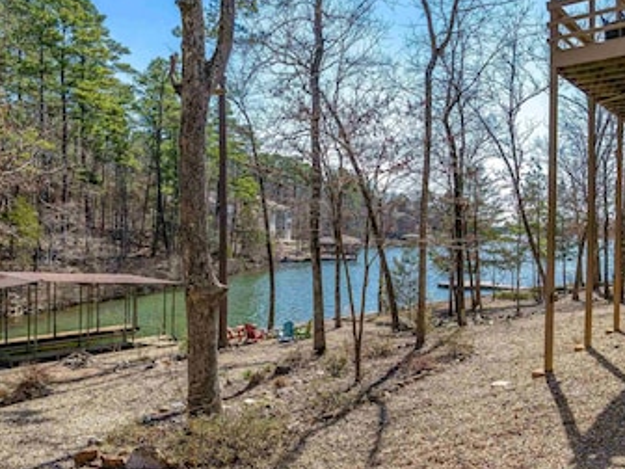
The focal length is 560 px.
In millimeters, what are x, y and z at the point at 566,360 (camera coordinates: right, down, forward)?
(2838, 1392, 6152)

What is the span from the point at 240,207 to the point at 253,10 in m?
24.2

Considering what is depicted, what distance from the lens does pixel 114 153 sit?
28.8 metres

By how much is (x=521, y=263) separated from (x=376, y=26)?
10.0 meters

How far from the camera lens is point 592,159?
664 centimetres

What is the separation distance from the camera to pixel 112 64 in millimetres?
26152

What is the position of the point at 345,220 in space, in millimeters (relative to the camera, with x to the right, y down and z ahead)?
(693, -307, 11587)

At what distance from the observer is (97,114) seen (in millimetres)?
26109

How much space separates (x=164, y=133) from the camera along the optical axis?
31.1 m

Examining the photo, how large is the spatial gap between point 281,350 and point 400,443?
24.0 feet

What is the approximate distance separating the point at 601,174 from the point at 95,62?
21652 mm

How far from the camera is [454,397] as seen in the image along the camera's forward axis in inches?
222

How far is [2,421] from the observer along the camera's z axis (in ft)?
24.4

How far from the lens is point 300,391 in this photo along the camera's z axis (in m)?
7.37

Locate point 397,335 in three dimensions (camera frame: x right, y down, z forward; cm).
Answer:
(177, 209, 1160)

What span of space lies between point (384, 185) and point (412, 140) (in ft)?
5.37

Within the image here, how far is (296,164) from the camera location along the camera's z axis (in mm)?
11166

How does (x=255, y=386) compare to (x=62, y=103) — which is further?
(x=62, y=103)

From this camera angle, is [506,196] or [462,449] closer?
[462,449]

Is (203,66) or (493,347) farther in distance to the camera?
(493,347)

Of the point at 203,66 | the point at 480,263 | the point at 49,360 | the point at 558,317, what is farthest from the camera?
the point at 480,263

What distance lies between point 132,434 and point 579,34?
19.4 feet

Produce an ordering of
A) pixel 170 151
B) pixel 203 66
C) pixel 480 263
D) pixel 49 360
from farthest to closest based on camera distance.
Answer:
pixel 170 151 → pixel 480 263 → pixel 49 360 → pixel 203 66
